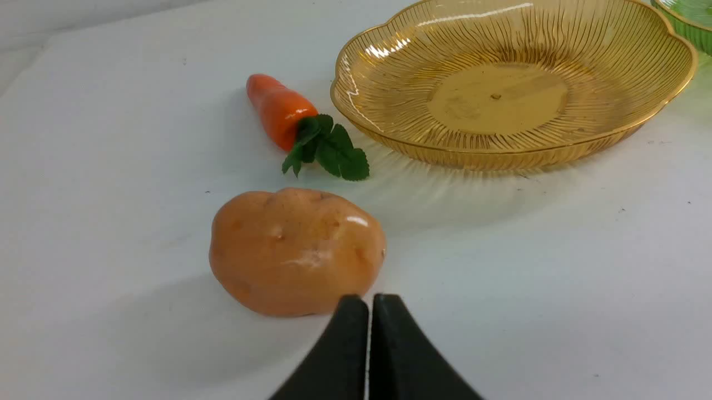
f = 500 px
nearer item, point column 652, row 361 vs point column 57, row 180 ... Point column 652, row 361.
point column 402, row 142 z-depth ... 31.2 cm.
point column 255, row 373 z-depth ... 25.5 cm.
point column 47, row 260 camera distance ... 34.6 cm.
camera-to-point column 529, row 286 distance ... 26.7 cm.
